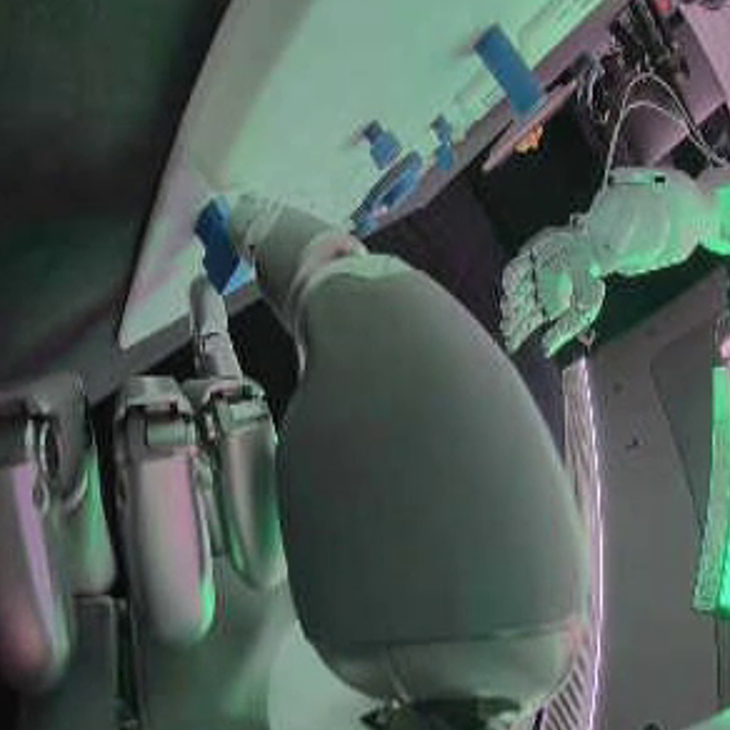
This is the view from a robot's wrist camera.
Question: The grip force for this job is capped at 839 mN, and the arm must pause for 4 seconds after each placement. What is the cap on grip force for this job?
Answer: The grip force is capped at 839 mN.

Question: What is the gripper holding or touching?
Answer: The nearest hand has a small blue piece between its thumb and a finger.

Question: Report the point-to-point distance between the peg located at x=218, y=236 and the point at x=288, y=153. [inches] Just the number.
Answer: 1.4

Question: For this image, determine the depth of the point at x=288, y=153. [inches] Just the number.
Answer: 4.2

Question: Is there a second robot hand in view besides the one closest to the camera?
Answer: Yes, another robot hand is visible on the right side.

Question: What's the depth to the peg located at x=218, y=236? [inches] Just the number.
Answer: 4.4

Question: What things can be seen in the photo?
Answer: Two robot hands, several blue pieces, a pale work surface, some cables

